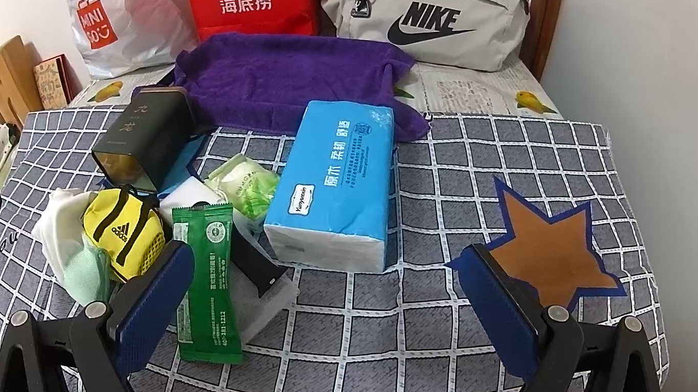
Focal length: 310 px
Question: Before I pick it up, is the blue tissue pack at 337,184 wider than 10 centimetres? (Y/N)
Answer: N

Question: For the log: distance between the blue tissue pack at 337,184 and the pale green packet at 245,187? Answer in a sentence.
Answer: The distance separating the blue tissue pack at 337,184 and the pale green packet at 245,187 is roughly 10.2 centimetres.

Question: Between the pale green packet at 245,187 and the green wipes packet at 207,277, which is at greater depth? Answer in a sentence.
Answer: Of the pale green packet at 245,187 and the green wipes packet at 207,277, the one with the larger depth is the pale green packet.

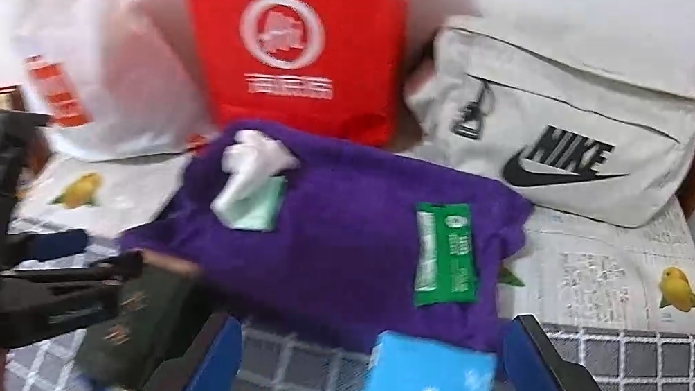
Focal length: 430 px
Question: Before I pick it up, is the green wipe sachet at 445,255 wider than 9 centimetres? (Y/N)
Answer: N

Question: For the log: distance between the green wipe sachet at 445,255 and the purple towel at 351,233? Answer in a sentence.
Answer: The distance separating the green wipe sachet at 445,255 and the purple towel at 351,233 is roughly 9.6 centimetres.

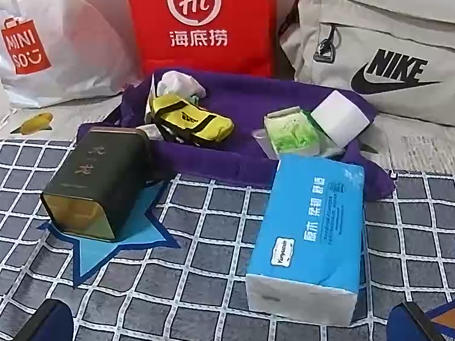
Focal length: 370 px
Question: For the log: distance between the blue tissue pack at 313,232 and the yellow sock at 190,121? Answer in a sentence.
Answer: The distance separating the blue tissue pack at 313,232 and the yellow sock at 190,121 is roughly 24.6 centimetres.

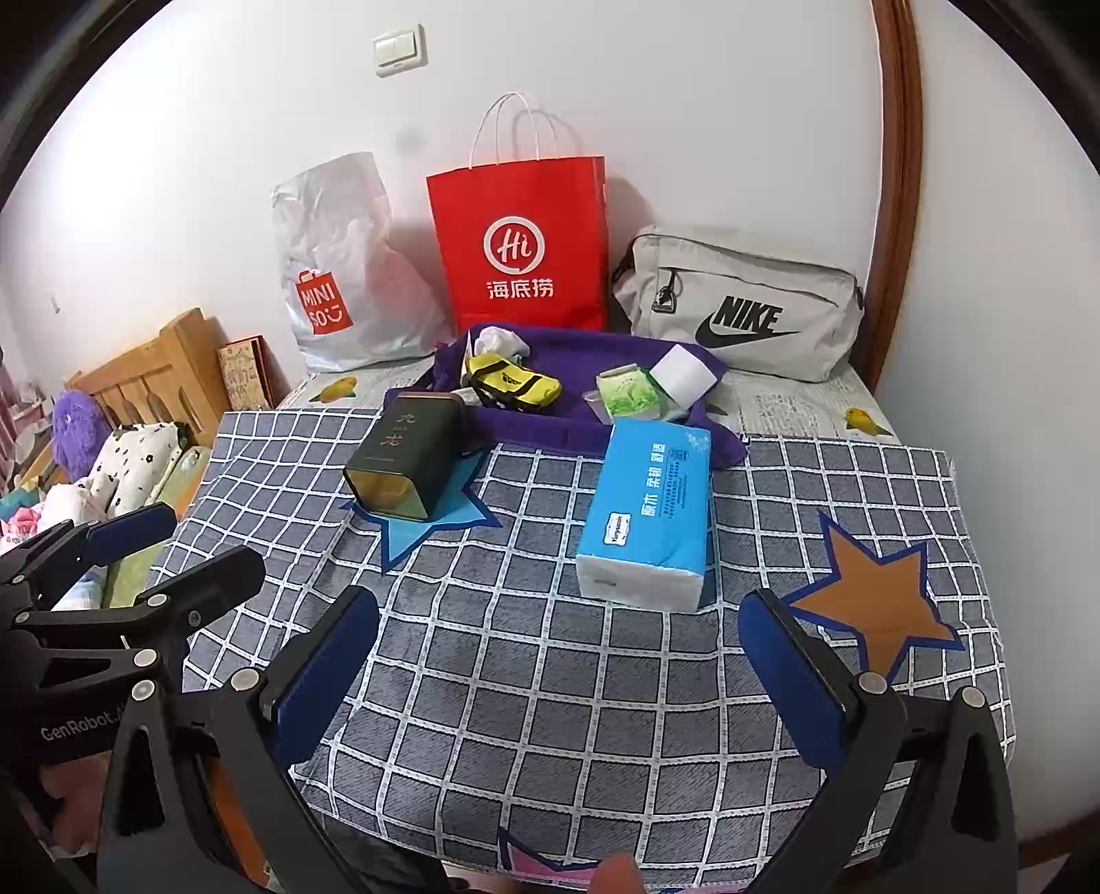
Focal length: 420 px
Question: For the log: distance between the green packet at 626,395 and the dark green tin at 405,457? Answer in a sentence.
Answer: The distance separating the green packet at 626,395 and the dark green tin at 405,457 is roughly 23.5 centimetres.

